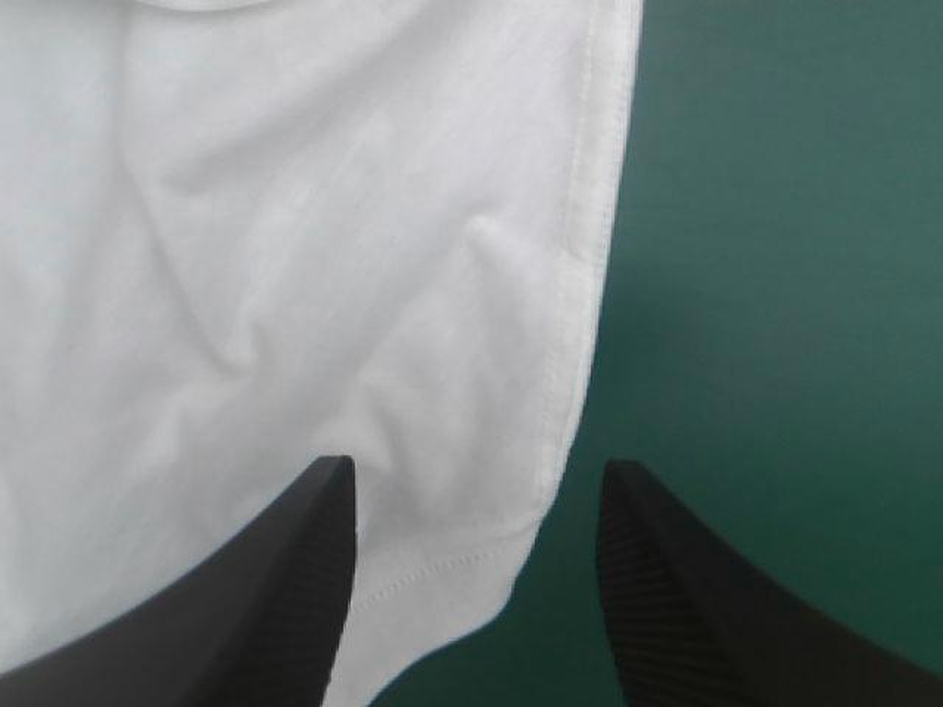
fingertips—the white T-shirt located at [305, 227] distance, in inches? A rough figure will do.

I estimate 3 inches.

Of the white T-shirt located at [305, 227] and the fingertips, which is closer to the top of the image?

The white T-shirt located at [305, 227] is nearer the top of the image than the fingertips.

